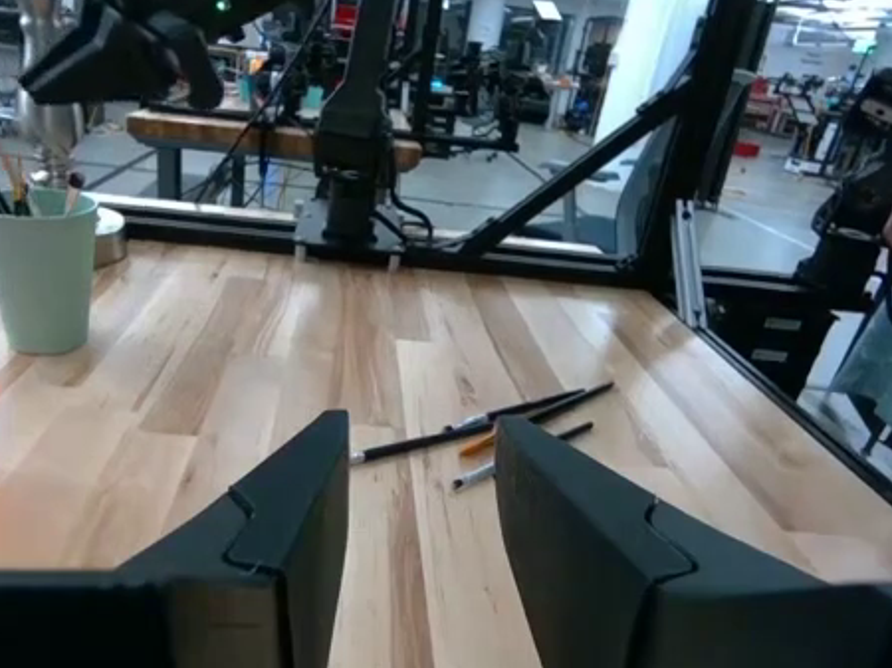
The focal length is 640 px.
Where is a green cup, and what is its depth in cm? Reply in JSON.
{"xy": [38, 246], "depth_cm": 43.4}
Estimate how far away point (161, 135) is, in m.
1.875
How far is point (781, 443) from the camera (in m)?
0.480
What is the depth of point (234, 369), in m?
0.493
